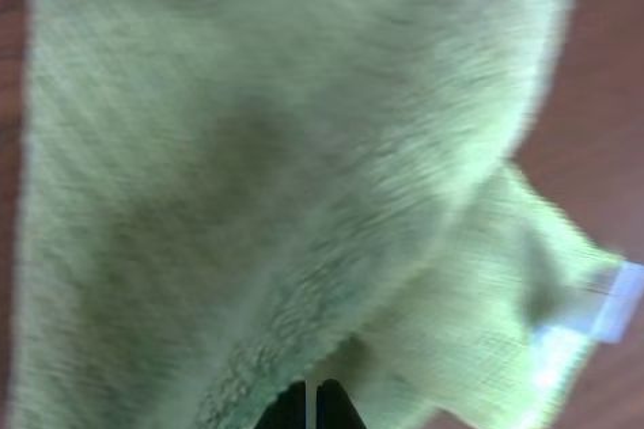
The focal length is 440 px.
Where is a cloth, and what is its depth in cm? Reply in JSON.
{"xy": [291, 230], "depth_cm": 12.8}
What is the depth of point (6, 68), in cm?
12.4
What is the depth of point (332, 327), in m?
0.122
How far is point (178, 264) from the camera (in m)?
0.125
